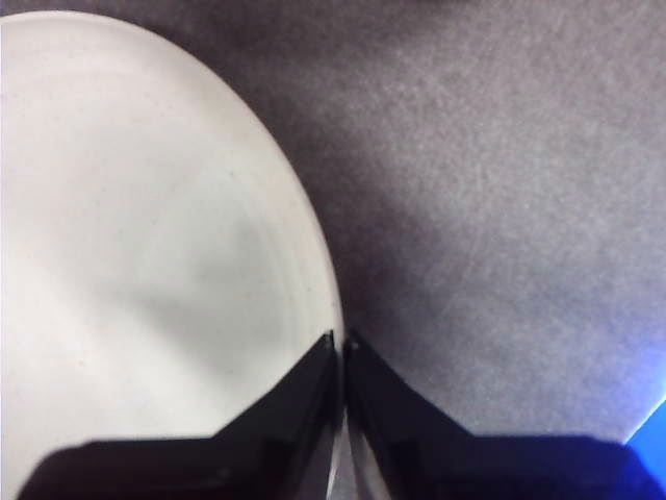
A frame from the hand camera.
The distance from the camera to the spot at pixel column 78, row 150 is 16.2 cm.
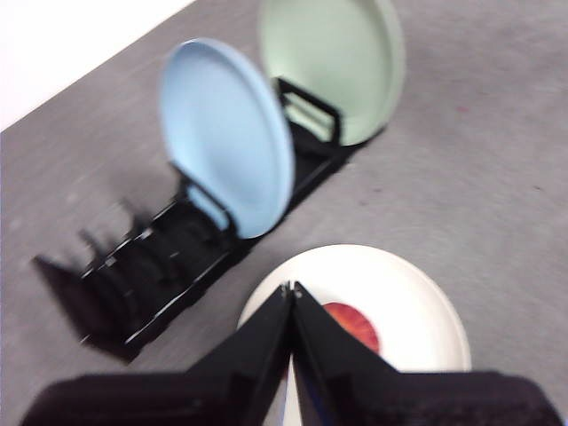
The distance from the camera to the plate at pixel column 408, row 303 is 37.8 cm.
